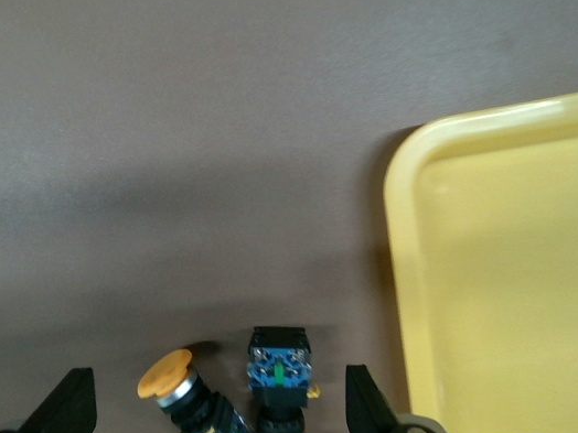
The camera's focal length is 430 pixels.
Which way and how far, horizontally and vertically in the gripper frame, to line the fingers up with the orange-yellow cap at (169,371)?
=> Shift 1.4 in left and 1.6 in down.
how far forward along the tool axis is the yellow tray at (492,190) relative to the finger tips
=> About 3.2 in.
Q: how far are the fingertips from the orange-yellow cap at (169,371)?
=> Distance is 3.9 in.
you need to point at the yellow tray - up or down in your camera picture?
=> Up, in its own frame.
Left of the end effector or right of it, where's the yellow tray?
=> For the yellow tray, it's right.
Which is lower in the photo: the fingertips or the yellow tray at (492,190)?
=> The fingertips are lower in the photo.
